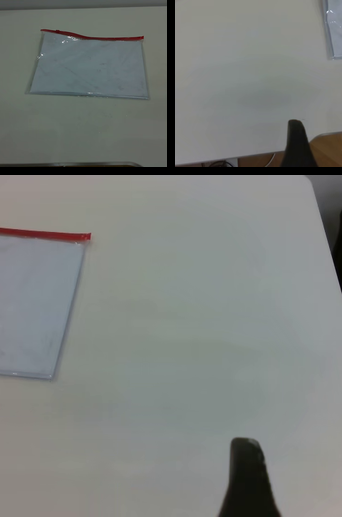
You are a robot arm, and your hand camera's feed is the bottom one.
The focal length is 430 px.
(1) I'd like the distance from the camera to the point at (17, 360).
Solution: It's 20.7in away.
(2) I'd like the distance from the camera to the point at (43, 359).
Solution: It's 20.9in away.
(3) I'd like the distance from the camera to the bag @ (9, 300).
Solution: It's 22.6in away.
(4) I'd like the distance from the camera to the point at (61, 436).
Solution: It's 18.9in away.
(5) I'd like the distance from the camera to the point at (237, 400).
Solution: It's 20.4in away.
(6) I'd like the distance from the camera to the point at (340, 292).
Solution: It's 24.4in away.
